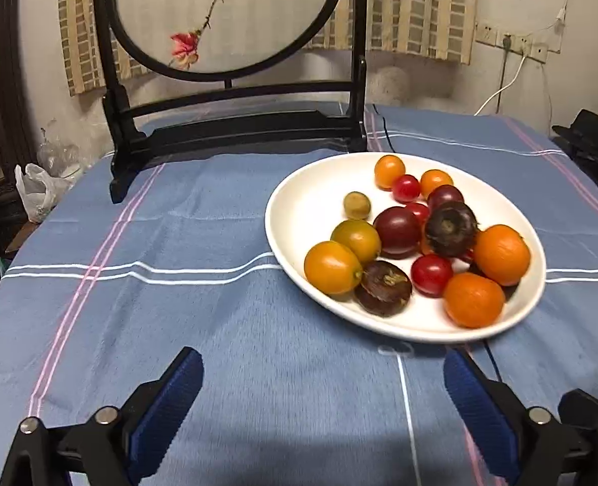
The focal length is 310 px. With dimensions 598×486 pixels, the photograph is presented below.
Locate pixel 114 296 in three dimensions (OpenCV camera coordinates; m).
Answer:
(-0.166, 0.044, 0.240)

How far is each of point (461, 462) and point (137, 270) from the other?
0.299m

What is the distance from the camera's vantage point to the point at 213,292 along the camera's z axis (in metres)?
0.245

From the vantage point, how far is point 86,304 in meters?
0.234

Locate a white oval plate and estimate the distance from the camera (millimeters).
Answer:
[297,196], 301 millimeters

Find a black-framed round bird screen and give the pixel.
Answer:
[226, 3]

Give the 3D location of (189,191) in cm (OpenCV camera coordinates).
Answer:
(-13.5, -6.5, 36.4)

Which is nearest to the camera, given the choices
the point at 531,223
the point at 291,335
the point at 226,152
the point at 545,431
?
the point at 545,431

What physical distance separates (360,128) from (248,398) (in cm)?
32.9

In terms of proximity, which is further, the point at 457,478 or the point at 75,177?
the point at 75,177

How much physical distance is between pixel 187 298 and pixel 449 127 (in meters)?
0.537

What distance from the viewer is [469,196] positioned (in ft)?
1.010

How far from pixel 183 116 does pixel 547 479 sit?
714 mm

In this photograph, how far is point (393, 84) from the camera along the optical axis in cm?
96.9

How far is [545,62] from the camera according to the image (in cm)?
78.2

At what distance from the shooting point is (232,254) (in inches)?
10.98

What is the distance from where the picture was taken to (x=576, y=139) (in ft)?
2.511

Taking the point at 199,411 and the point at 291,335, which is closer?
the point at 199,411

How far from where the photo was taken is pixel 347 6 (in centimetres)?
72.3
